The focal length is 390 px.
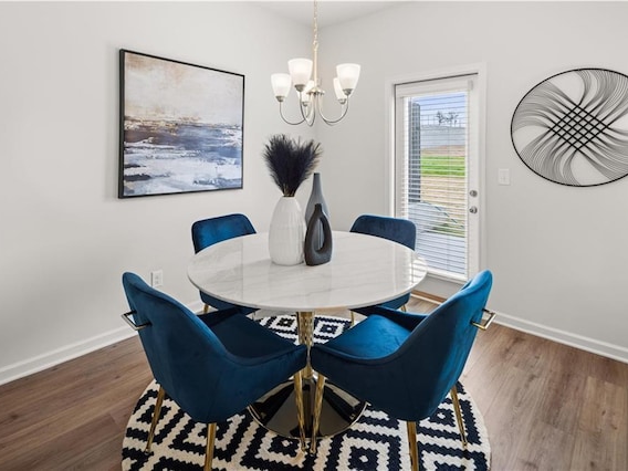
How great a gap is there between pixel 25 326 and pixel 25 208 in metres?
0.69

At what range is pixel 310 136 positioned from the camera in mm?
4098

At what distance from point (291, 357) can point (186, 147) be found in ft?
6.49

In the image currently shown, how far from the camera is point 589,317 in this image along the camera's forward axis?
2.63m

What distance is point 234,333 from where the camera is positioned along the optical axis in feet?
5.63

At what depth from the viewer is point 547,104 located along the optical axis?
104 inches

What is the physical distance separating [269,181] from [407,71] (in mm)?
1540

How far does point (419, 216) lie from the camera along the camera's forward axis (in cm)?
357

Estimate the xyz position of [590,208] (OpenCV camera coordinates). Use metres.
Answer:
(1.77, -0.17, 2.55)

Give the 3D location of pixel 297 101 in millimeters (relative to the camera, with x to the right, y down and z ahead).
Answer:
(-161, -1336, 3913)

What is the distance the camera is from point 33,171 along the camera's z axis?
2201 mm

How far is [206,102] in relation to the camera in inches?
118

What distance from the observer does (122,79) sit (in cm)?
251

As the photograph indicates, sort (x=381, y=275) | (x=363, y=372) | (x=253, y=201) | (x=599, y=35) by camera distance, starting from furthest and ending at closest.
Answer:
(x=253, y=201) → (x=599, y=35) → (x=381, y=275) → (x=363, y=372)

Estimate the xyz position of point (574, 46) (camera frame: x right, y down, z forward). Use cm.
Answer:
(164, -119, 252)

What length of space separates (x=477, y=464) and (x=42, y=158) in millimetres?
2687

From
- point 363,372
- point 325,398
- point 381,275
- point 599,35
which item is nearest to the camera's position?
point 363,372

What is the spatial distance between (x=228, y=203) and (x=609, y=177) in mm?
2679

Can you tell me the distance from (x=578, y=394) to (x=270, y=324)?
191 cm

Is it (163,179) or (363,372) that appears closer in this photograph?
(363,372)

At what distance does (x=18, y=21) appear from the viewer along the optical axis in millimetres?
2085
